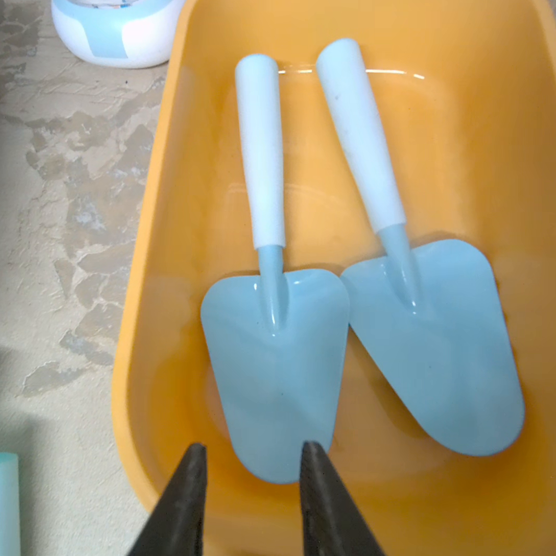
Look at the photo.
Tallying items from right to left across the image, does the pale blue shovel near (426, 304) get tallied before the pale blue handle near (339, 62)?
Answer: yes
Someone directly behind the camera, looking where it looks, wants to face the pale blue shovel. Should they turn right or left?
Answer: right
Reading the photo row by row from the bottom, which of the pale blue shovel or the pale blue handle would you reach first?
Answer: the pale blue shovel
